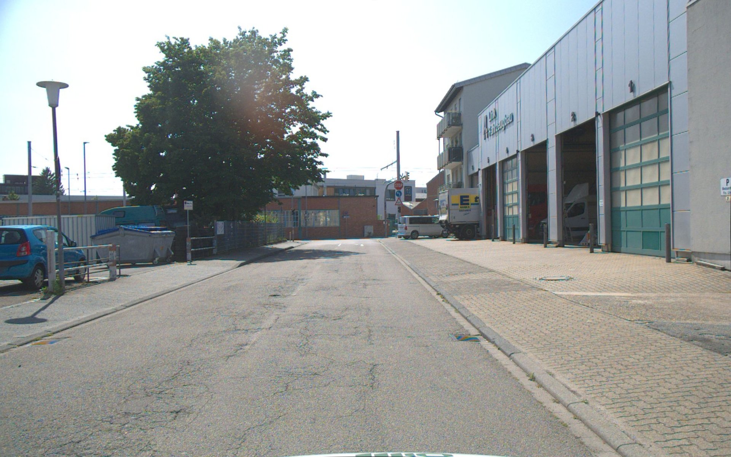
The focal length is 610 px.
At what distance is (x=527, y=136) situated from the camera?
1250 inches

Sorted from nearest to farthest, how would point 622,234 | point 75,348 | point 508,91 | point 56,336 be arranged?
1. point 75,348
2. point 56,336
3. point 622,234
4. point 508,91

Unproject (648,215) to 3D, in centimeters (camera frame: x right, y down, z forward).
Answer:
(865, -28, 1916)

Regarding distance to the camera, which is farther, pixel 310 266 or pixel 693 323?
pixel 310 266

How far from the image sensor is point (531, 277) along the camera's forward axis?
15268mm

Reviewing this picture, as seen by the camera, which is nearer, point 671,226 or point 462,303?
point 462,303

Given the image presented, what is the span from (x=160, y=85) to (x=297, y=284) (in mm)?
23061

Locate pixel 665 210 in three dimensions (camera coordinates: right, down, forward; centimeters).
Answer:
(866, -40, 1813)

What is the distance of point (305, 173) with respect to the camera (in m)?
38.1

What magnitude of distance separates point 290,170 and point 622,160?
63.7ft

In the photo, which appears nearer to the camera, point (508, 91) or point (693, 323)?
point (693, 323)

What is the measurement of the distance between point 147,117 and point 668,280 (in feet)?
95.2

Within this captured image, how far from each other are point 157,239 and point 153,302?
1084cm

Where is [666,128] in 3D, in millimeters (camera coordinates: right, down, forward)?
(8644, -2702, 18048)

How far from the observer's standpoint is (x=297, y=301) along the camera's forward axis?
491 inches

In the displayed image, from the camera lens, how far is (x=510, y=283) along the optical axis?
14.5m

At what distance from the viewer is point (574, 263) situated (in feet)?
59.4

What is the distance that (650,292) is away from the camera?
12404 mm

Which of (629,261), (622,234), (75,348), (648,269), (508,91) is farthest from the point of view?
(508,91)

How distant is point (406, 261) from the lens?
24.9 m

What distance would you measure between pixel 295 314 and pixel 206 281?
8352 mm

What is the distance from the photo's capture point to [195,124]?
37.3 m

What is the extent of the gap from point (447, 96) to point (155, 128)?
1073 inches
